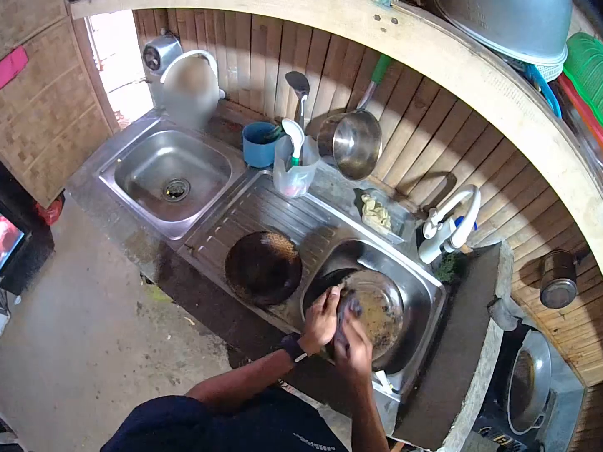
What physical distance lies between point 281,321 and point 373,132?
1.768ft

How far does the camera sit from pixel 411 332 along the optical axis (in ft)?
2.257

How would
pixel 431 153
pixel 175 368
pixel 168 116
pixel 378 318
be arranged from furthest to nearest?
pixel 175 368, pixel 168 116, pixel 431 153, pixel 378 318

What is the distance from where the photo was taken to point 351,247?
83.3 centimetres

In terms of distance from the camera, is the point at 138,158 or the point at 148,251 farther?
the point at 138,158

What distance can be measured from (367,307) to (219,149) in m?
0.686

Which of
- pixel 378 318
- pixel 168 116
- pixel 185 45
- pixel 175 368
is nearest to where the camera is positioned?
pixel 378 318

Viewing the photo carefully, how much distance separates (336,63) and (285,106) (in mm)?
239

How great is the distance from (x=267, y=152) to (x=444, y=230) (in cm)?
55.8

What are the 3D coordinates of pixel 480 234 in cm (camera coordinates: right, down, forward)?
(54.0, 1.6, 63.5)

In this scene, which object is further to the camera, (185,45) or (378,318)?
(185,45)

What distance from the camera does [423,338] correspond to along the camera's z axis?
645 mm

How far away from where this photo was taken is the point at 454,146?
1.758 ft

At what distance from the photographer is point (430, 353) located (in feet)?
1.938

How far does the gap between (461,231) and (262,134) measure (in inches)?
23.82

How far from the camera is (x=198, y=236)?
0.667 meters

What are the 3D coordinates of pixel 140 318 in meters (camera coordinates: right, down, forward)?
(-0.970, 0.561, 1.266)

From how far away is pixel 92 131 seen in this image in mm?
1383

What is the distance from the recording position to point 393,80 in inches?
19.64

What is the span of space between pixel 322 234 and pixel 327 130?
29.3 centimetres

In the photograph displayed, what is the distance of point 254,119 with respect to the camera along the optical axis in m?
0.836

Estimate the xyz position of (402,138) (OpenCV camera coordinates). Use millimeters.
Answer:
(266, -229, 606)

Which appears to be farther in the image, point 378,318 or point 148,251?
point 148,251
